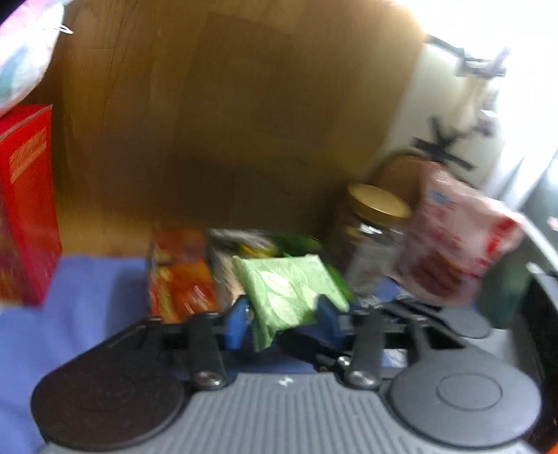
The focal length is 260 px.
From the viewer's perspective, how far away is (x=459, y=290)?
42.0 cm

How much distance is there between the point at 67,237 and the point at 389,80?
0.48m

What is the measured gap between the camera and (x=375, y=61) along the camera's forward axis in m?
0.25

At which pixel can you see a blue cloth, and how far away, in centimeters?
(87, 290), 23.5 centimeters

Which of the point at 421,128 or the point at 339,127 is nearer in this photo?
the point at 339,127

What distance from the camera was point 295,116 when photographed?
0.28 metres

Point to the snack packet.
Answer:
(289, 293)

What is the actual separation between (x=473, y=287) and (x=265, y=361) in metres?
0.43

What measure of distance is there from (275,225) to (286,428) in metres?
0.36

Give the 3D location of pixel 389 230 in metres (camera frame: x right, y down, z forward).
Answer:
(0.144, -0.013, 0.340)

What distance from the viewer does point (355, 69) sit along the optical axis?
0.25 metres

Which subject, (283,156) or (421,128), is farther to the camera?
(421,128)

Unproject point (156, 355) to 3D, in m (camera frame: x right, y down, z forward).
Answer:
(-0.041, 0.037, 0.069)

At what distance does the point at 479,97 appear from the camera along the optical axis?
0.30 meters

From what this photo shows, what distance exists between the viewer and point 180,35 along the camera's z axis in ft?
0.59

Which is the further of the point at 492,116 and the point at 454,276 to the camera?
the point at 454,276

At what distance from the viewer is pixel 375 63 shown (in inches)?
9.83

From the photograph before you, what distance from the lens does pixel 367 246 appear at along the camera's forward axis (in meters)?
0.34

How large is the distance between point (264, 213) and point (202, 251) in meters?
0.13
